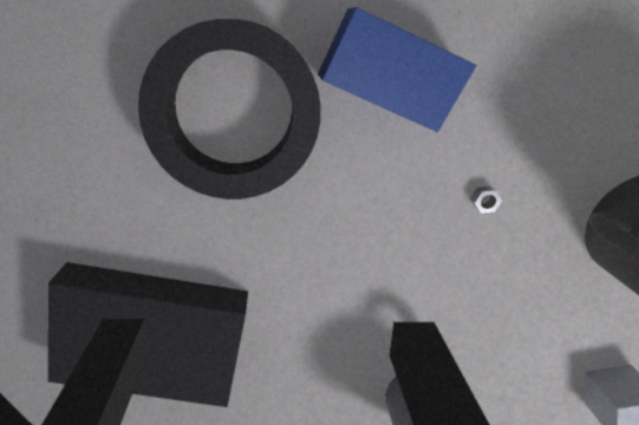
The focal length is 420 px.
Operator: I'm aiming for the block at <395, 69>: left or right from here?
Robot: right
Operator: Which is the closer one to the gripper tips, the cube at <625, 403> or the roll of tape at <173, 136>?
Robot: the roll of tape
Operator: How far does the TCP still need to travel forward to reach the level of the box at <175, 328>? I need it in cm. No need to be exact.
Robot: approximately 16cm
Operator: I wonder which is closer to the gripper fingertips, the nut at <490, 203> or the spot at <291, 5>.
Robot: the spot at <291, 5>
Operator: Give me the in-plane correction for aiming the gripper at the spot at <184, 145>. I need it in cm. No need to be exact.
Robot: 6cm to the left / 0cm up
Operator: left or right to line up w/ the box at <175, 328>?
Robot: left
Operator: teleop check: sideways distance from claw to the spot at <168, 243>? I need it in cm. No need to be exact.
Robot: 8cm to the left
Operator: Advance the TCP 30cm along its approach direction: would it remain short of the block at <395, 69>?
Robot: no
